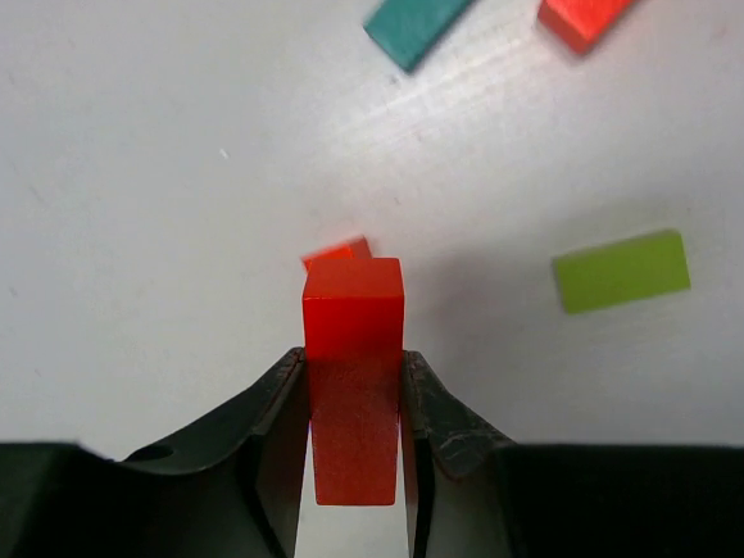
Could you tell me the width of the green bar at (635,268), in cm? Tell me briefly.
The green bar at (635,268) has a width of 2.6 centimeters.
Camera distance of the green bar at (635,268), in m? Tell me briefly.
The depth of the green bar at (635,268) is 0.213 meters.
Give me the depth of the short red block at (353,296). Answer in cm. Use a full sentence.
The estimated depth of the short red block at (353,296) from the camera is 12.6 centimeters.
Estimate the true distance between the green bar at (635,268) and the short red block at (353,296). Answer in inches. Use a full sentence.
Going straight from the green bar at (635,268) to the short red block at (353,296) covers 5.7 inches.
